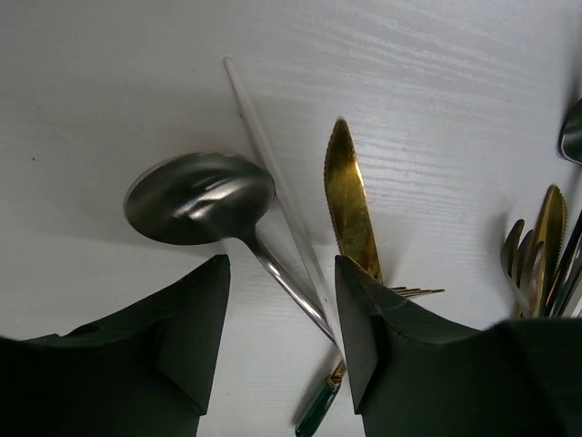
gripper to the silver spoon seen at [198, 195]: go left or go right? Left
